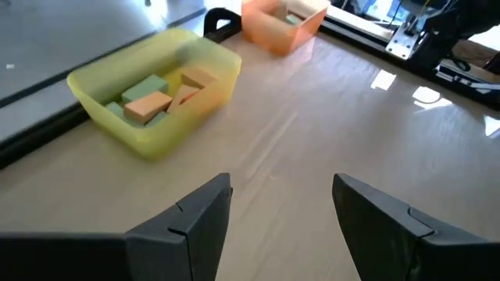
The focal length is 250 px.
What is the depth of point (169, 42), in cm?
37.9
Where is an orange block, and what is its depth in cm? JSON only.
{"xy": [141, 109], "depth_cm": 31.6}
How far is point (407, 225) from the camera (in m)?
0.062
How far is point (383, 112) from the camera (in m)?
0.440
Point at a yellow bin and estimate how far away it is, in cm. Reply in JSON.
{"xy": [176, 49], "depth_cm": 39.6}
